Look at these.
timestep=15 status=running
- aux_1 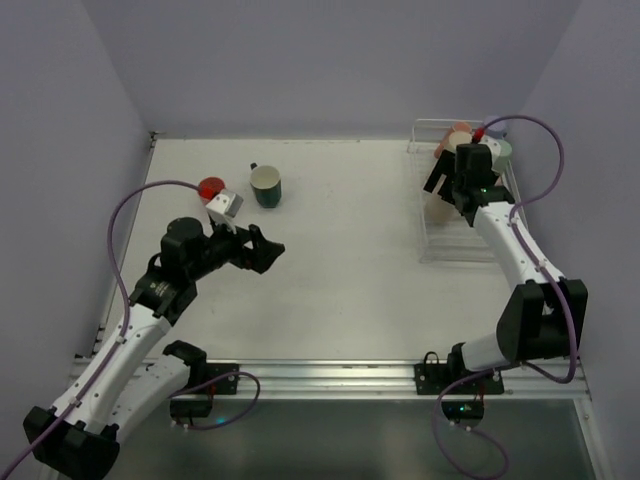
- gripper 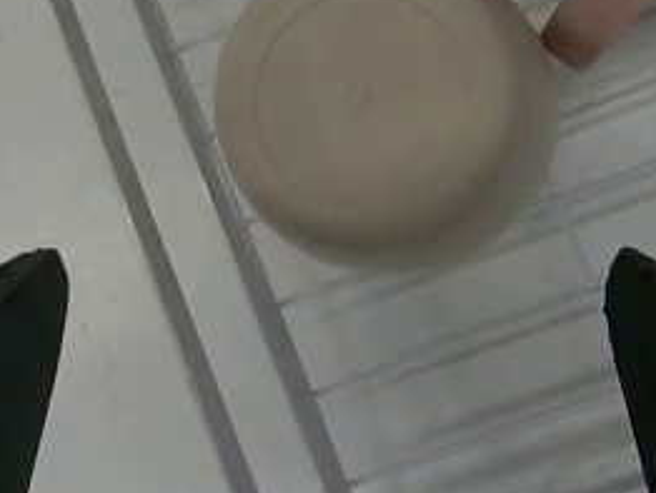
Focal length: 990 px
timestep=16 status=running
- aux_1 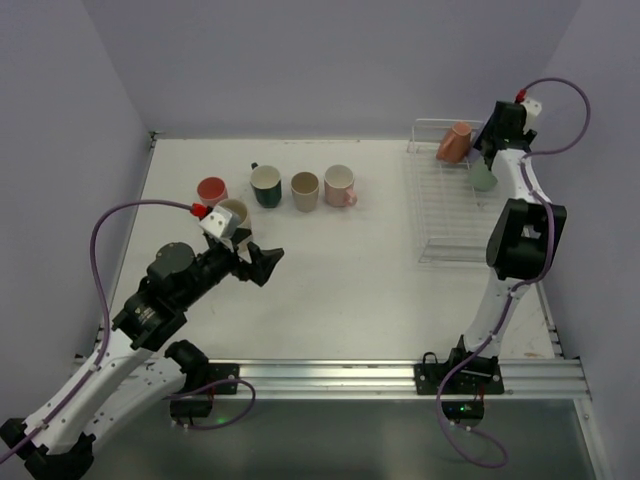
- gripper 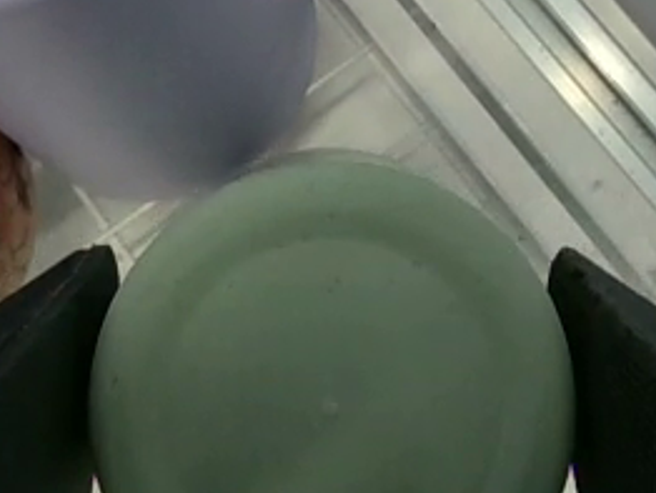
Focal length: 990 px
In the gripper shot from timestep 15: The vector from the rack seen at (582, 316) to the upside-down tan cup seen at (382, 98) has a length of 16.8 centimeters.
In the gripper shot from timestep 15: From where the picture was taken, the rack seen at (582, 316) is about 31.0 centimeters away.
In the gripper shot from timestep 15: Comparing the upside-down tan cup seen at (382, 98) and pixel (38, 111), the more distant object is pixel (38, 111).
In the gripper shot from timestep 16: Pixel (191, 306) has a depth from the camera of 11.8 centimeters.
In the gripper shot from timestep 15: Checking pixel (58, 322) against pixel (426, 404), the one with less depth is pixel (58, 322).
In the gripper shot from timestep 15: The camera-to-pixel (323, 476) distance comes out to 32.9 centimeters.
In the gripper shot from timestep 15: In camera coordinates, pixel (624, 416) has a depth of 31.1 centimeters.
